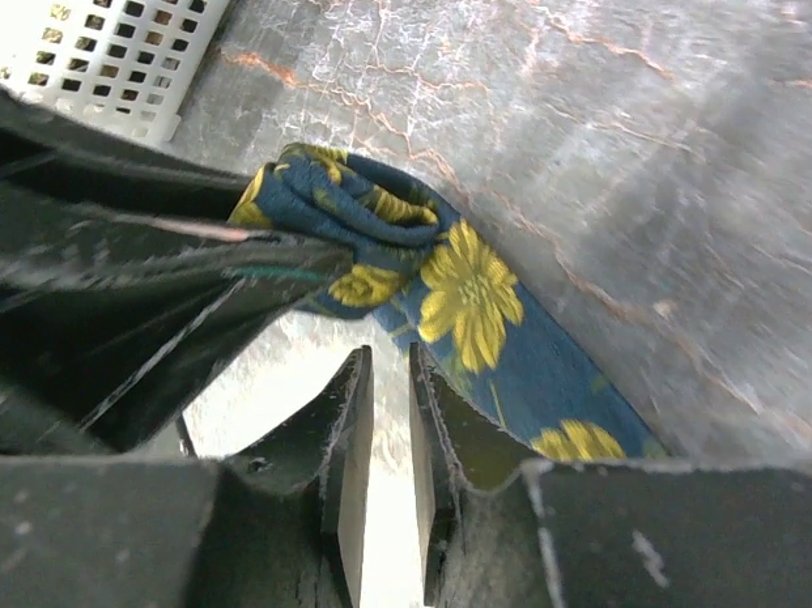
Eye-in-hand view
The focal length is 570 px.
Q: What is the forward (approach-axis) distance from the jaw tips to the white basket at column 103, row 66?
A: roughly 15.4 cm
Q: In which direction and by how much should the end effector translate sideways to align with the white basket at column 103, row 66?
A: 12.8 cm left
